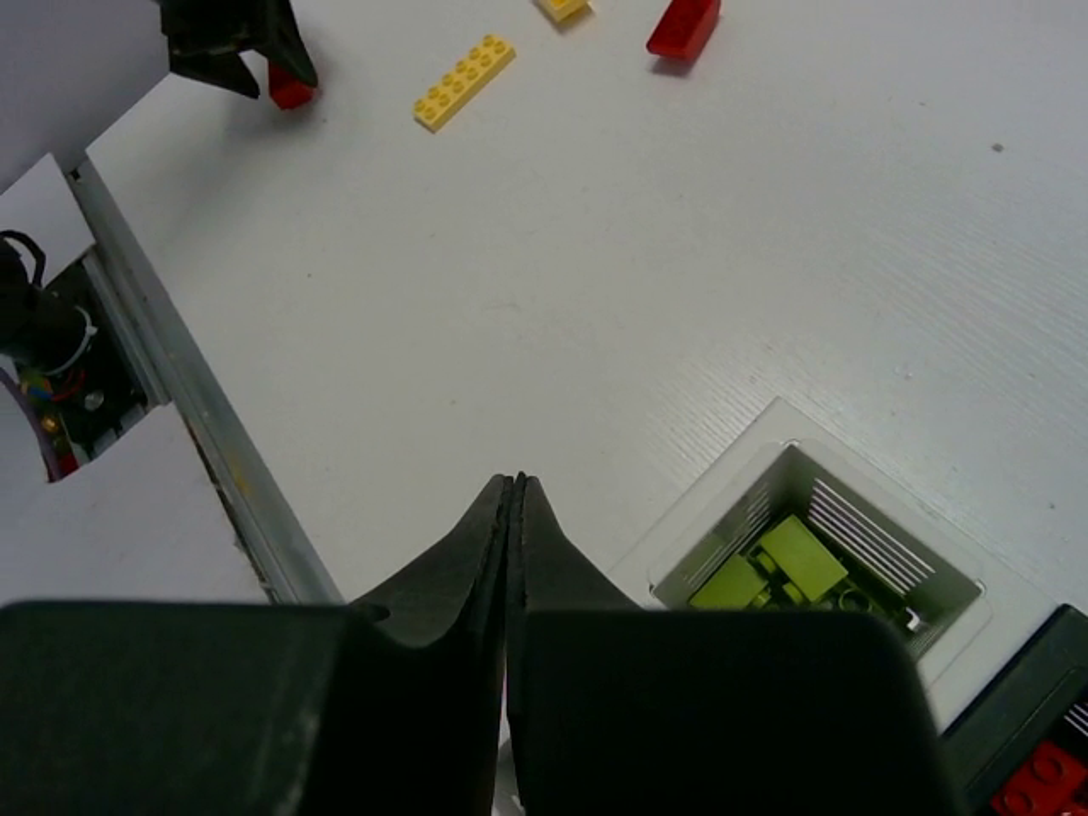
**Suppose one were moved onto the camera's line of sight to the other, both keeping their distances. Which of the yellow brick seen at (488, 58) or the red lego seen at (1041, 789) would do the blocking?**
The red lego.

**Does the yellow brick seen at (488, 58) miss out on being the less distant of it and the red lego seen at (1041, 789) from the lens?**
Yes.

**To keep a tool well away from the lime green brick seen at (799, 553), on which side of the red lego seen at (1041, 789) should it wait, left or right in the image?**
Right.

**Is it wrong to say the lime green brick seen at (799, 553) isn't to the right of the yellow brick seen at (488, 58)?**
Yes.

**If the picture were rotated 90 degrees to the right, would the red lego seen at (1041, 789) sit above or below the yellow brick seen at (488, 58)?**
Below.

